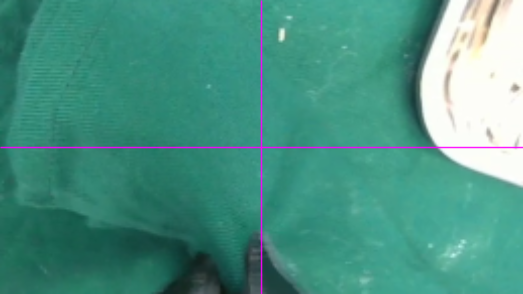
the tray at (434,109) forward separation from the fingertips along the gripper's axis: 61 millimetres
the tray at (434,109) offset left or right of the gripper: right by 77 millimetres
